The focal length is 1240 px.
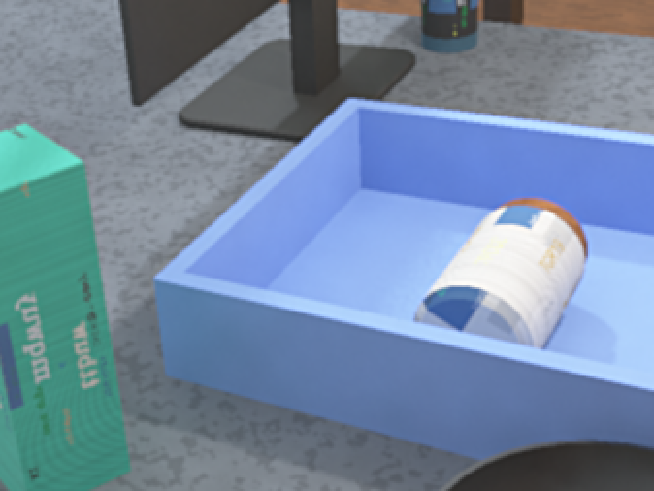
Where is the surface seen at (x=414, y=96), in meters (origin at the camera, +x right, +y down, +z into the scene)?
(0.081, -0.141, 1.201)

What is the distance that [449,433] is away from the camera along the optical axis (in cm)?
73.6

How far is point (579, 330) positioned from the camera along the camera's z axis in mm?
842

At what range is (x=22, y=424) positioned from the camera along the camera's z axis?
2.187 feet

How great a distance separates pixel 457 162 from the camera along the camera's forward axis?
984mm

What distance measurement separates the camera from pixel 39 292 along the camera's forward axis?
64.2cm

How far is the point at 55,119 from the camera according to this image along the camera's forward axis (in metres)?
1.201

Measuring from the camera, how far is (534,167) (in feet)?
3.147

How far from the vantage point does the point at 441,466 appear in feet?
2.396

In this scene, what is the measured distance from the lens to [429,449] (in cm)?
74.4

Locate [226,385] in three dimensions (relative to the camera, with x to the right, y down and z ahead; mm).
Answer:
(-64, 90, 796)

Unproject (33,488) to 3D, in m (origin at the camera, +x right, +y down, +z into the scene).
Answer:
(-0.165, 0.138, 0.688)
